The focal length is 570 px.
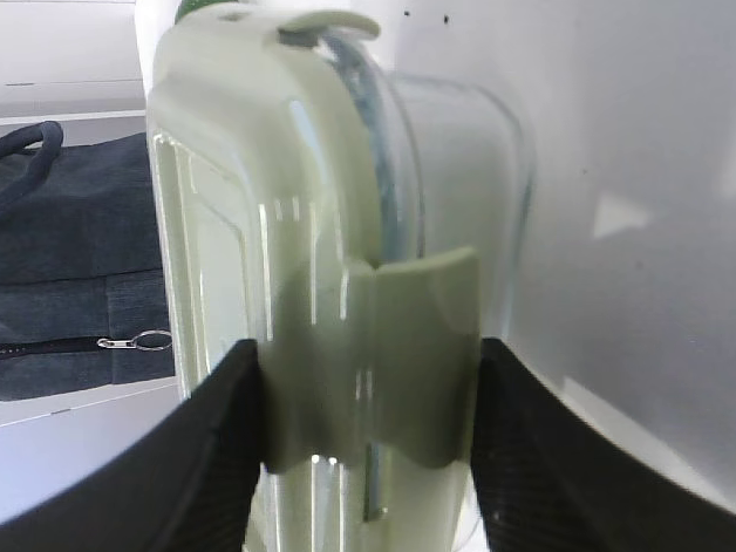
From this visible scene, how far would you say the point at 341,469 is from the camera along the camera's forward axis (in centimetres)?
9.8

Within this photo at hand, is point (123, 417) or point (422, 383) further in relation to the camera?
point (123, 417)

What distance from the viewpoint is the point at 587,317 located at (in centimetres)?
11.2

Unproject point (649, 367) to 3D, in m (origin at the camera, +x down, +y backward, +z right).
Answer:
(0.016, -0.101, 0.049)

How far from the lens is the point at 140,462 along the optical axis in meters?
0.076

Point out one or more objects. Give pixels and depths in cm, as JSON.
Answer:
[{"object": "lunch box", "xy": [311, 231], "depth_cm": 9.0}]

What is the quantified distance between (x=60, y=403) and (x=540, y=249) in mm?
1555

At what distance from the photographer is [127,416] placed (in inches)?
58.49

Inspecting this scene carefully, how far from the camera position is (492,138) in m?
0.127

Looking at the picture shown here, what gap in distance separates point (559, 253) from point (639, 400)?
31 millimetres

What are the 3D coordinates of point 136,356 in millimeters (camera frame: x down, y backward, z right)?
(59, -430, -170)

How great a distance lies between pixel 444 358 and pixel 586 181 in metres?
0.043

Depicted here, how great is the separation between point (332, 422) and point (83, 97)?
1.348m

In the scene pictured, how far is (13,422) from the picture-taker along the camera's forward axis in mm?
1389

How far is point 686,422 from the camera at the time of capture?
9.6 centimetres

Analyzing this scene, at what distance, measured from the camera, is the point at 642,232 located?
97 millimetres

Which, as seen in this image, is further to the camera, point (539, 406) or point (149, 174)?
point (149, 174)
